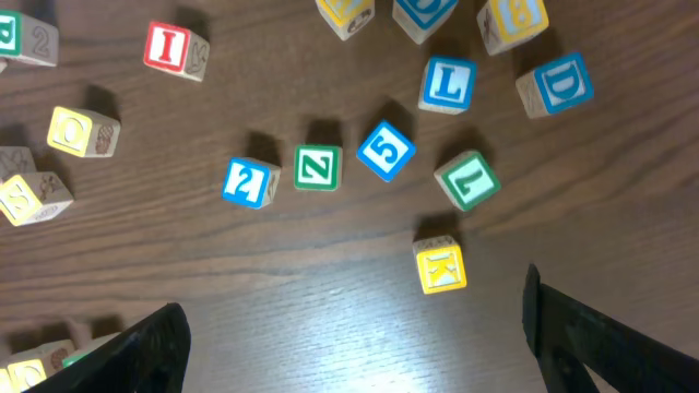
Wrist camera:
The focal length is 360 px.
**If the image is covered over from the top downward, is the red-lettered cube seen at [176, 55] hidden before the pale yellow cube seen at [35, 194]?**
yes

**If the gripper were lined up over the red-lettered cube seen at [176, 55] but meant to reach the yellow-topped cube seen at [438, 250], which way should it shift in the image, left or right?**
right

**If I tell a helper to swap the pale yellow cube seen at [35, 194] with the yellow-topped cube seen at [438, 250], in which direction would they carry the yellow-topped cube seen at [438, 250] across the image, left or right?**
left

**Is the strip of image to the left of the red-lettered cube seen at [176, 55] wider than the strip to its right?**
no

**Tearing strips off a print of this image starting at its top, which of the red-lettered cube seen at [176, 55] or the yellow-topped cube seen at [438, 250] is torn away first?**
the red-lettered cube

